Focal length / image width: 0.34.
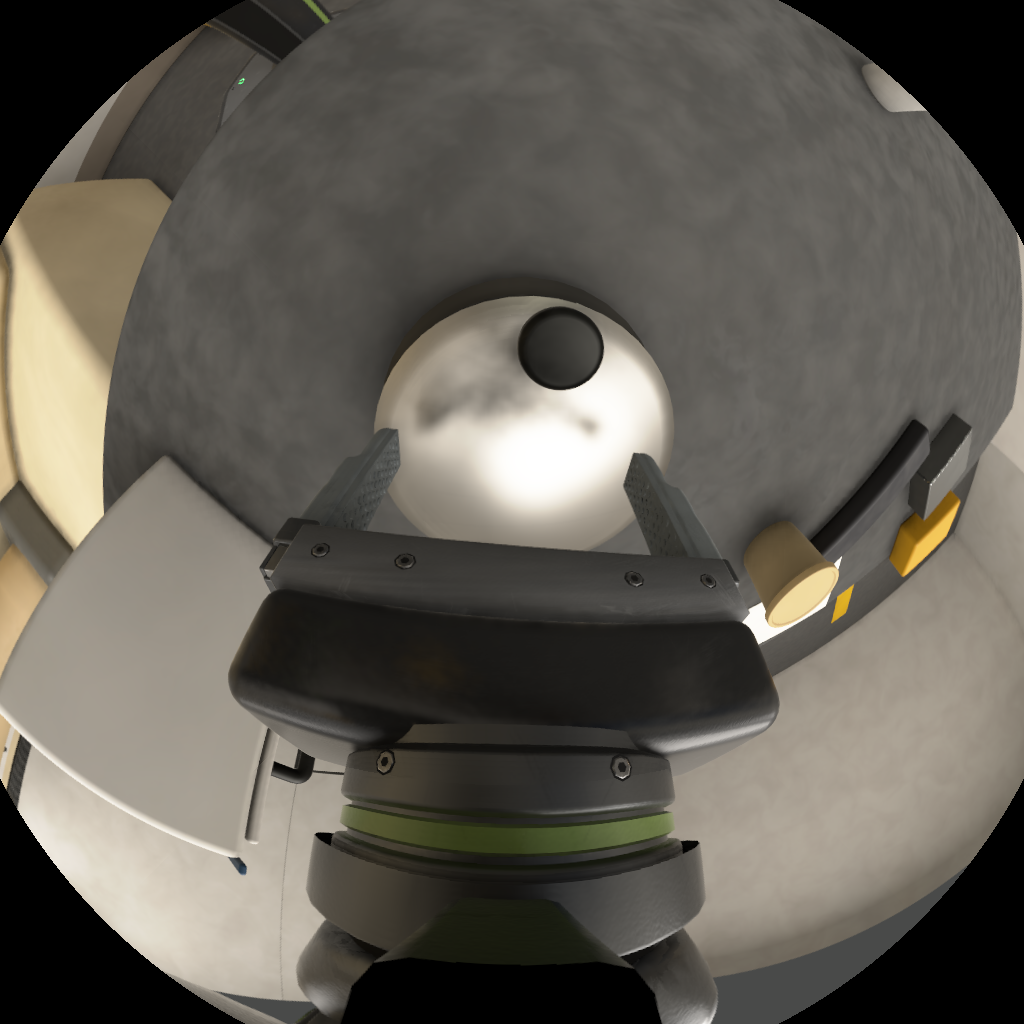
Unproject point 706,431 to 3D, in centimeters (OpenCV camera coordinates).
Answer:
(16.6, -6.9, 26.0)

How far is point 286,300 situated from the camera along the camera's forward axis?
18.1 centimetres

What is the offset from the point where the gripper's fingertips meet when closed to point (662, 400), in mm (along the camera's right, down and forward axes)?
(81, -35, 11)

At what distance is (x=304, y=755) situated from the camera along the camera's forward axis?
0.778 feet

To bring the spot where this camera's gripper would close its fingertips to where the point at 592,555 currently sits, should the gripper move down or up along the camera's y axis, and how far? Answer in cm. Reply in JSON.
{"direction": "down", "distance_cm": 3.6}

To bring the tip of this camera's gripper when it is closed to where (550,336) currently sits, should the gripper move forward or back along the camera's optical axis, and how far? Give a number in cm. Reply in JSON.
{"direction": "back", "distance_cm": 3.8}

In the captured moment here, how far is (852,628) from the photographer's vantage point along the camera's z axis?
8.080 feet

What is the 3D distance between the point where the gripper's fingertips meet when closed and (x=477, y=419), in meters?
0.032

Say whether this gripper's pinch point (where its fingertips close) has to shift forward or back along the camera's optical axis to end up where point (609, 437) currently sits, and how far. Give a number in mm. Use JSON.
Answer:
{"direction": "forward", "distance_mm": 21}

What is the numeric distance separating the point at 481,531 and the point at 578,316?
0.143m

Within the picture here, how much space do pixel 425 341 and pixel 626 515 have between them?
159 mm

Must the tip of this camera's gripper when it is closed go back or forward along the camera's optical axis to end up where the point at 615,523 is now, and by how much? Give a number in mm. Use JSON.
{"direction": "forward", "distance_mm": 60}

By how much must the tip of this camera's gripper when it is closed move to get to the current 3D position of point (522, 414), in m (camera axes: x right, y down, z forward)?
(0.004, -0.024, 0.012)

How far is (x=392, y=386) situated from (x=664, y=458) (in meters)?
0.161

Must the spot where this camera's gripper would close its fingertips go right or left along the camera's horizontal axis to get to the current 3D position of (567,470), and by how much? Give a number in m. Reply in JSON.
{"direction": "right", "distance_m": 0.030}

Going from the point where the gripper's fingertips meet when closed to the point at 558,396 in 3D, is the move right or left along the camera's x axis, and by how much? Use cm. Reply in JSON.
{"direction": "right", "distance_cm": 2.2}

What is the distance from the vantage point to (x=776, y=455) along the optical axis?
0.273 meters

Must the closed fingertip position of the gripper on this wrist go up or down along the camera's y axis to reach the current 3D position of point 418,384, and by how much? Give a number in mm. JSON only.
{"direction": "up", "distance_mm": 37}

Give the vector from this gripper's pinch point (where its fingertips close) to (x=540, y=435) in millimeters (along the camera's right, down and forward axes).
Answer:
(14, -15, 20)

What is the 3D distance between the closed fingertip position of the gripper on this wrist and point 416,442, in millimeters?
58
